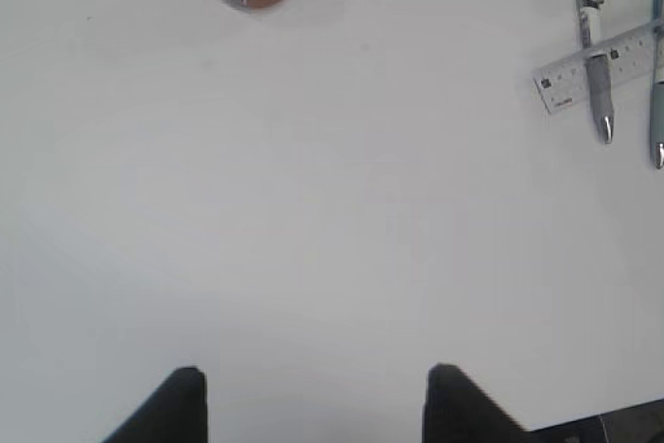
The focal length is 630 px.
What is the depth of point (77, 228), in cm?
37.7
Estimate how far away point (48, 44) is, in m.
0.38
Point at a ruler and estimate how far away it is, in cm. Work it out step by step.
Pixel: (632, 51)
Edges: (623, 34), (641, 76)
Size in pixels = √((641 - 623)² + (76 - 34)²) = 46 px
Real size ≈ 2.9 cm
Distance = focal length × real size / size in pixels = 630 × 2.9 / 46 = 39.7 cm
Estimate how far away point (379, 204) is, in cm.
39.6
